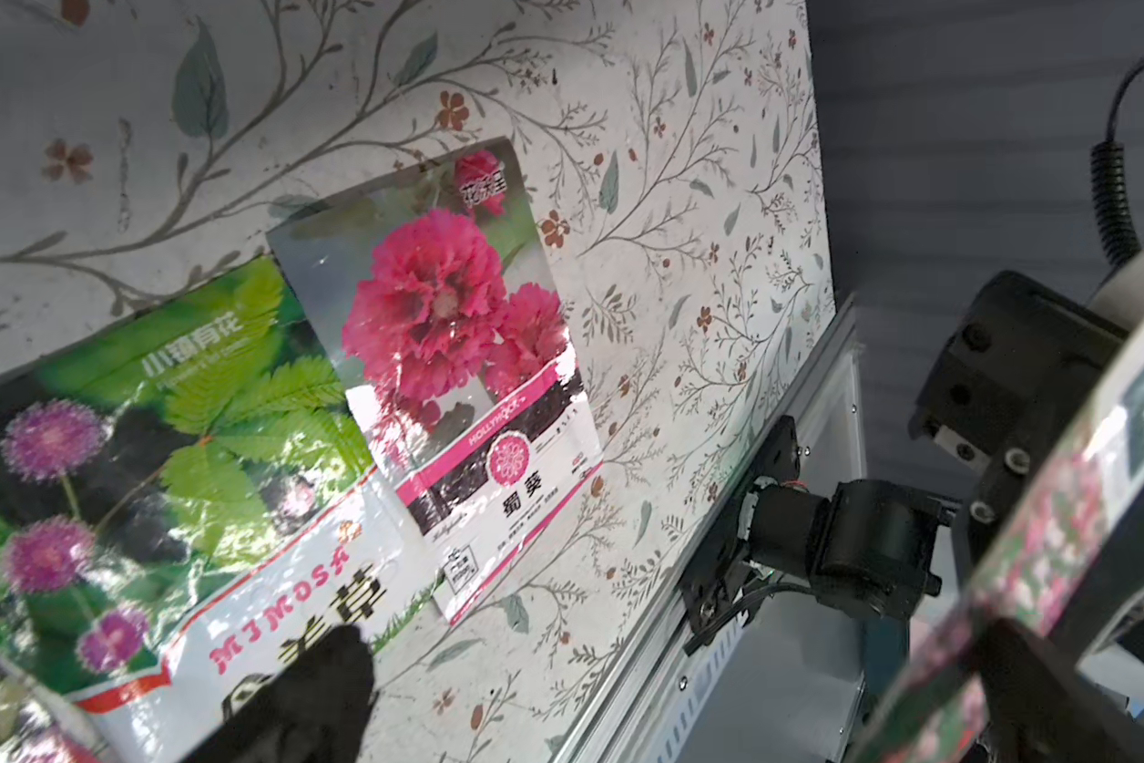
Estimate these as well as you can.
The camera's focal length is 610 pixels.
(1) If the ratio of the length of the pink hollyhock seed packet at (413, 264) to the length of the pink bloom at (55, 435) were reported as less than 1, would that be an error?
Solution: yes
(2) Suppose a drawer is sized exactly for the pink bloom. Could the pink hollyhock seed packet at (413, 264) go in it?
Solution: no
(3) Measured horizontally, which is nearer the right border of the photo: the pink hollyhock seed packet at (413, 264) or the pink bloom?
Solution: the pink hollyhock seed packet
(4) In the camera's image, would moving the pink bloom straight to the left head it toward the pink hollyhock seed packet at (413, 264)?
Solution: no
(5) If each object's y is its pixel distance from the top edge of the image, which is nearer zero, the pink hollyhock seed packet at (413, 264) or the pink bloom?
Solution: the pink hollyhock seed packet
